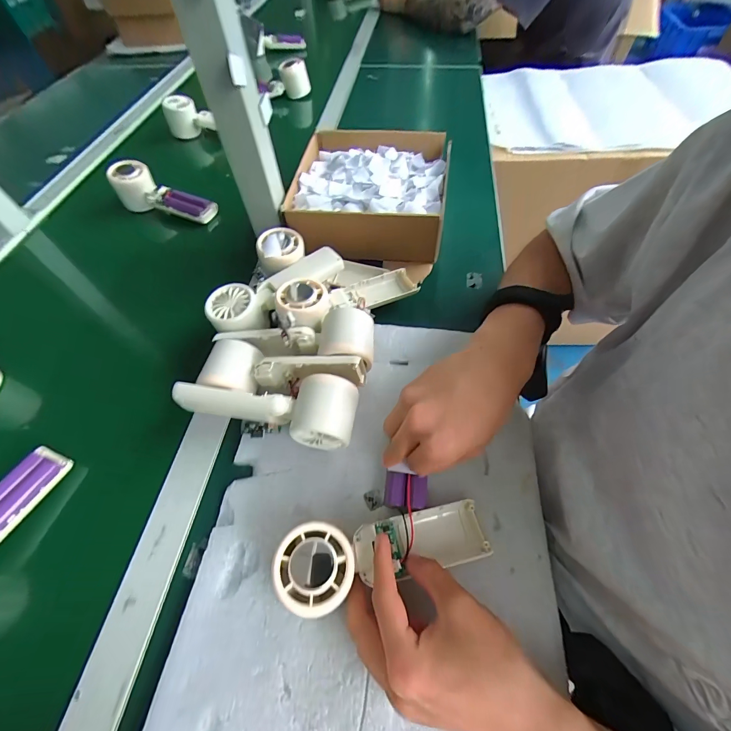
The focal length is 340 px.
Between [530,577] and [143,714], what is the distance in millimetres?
293

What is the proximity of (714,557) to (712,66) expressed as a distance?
4.496 feet

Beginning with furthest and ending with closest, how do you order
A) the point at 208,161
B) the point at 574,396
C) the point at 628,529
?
the point at 208,161 → the point at 574,396 → the point at 628,529

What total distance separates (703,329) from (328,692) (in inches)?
13.07

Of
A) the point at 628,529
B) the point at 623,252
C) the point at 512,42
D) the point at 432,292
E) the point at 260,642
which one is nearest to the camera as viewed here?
the point at 628,529

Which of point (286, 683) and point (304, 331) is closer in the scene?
point (286, 683)

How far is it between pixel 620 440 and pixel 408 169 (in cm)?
43.8

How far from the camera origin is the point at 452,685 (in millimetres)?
191

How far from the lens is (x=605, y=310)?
320 millimetres

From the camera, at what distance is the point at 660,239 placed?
0.235 metres

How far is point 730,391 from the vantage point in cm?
17.7

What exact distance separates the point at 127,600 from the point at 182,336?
64.5 centimetres

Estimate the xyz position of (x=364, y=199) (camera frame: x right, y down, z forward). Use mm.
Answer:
(-2, -210, 436)

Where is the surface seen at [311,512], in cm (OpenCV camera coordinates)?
(-4.7, 12.9, 30.2)

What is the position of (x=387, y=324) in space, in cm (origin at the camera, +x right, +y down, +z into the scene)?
(2.5, -4.7, 39.9)

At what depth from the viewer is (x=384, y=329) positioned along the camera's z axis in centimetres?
39.7

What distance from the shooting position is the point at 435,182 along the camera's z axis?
0.468m

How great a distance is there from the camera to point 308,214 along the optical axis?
16.73 inches

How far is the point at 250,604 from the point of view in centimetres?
26.7

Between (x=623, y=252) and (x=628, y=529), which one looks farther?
(x=623, y=252)

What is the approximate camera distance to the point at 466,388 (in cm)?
23.6

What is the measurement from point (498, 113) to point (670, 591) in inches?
39.20

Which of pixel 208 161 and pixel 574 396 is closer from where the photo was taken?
pixel 574 396
